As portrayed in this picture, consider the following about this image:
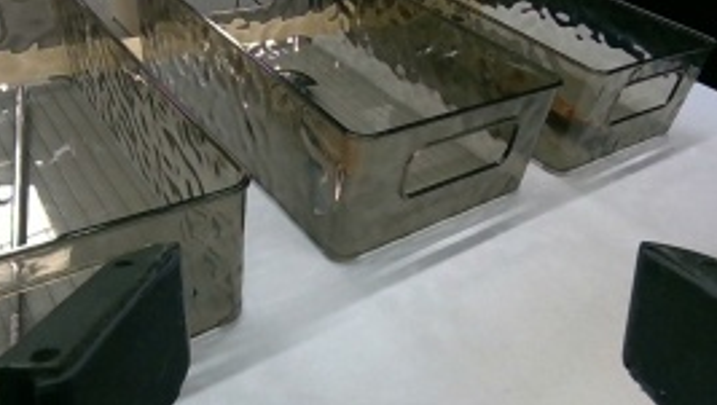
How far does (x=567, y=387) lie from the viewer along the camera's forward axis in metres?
0.254

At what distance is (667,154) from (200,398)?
1.274ft

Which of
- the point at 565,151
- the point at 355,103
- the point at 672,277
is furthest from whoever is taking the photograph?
the point at 355,103

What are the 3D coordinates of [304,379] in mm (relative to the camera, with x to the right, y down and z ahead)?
(-22, 74, 240)

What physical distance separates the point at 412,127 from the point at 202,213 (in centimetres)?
10.7

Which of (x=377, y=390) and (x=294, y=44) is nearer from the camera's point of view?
(x=377, y=390)

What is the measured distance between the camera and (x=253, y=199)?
332mm

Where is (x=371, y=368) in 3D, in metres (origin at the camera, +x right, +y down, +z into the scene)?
(0.006, 0.072, 0.248)

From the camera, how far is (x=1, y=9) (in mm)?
366

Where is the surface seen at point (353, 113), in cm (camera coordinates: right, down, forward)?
(-0.4, -6.4, 42.5)

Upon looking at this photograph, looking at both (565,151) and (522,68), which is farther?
(565,151)

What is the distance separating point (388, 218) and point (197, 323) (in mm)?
110

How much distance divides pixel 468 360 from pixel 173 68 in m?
0.275

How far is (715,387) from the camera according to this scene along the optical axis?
8.1 cm

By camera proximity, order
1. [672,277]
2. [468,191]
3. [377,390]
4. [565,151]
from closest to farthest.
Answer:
[672,277]
[377,390]
[468,191]
[565,151]

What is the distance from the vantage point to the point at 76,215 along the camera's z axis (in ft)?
0.981

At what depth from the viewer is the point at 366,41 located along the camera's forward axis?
1.534 ft

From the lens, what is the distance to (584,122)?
37.5 cm

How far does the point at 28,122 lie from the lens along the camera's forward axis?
1.186 feet

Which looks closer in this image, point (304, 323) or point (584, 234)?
point (304, 323)

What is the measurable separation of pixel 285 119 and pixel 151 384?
22.3 cm

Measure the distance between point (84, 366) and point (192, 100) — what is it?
342 mm

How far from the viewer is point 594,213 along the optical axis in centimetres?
36.8
